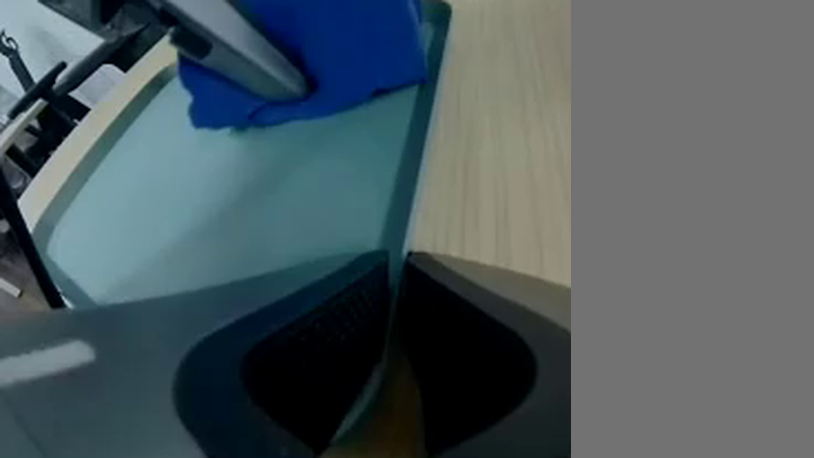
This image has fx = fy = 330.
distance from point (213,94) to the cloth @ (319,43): 3.0 inches.
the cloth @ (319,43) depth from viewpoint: 5.7 inches.
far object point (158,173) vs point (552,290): Point (158,173).
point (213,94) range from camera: 7.6 inches.
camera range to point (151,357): 7.1 inches.
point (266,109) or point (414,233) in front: Point (414,233).
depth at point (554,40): 4.3 inches.
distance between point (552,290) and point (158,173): 9.4 inches.
